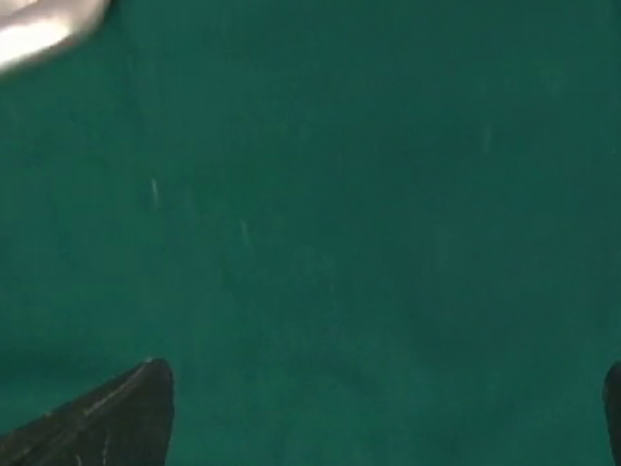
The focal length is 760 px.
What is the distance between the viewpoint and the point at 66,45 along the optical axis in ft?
1.034

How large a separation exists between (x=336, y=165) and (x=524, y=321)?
0.101 meters

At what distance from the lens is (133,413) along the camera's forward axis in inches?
5.09

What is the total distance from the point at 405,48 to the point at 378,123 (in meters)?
0.030

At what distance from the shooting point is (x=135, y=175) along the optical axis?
32.8 cm

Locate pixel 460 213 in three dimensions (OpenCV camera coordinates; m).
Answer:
(0.060, -0.008, 0.298)

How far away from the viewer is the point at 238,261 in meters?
0.330

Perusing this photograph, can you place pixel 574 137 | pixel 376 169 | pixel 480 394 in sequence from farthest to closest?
pixel 480 394 > pixel 376 169 > pixel 574 137

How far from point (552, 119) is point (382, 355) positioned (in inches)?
4.89

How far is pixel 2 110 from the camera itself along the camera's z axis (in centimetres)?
33.3

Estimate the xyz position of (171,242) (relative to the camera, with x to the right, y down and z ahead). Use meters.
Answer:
(-0.059, 0.005, 0.334)

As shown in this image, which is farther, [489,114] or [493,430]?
[493,430]

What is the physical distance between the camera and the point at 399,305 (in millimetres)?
318

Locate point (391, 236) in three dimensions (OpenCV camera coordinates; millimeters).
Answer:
(34, 2, 308)

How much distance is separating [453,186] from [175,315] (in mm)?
140

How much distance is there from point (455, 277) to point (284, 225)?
74 mm

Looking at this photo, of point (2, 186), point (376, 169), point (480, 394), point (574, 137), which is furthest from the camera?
point (2, 186)

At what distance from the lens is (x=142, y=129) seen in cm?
31.9

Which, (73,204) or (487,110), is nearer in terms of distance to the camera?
(487,110)

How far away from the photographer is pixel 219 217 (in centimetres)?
32.4

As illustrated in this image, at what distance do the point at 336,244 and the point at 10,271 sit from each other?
0.155 meters

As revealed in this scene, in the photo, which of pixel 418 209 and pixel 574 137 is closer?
pixel 574 137

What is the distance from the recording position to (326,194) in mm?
309
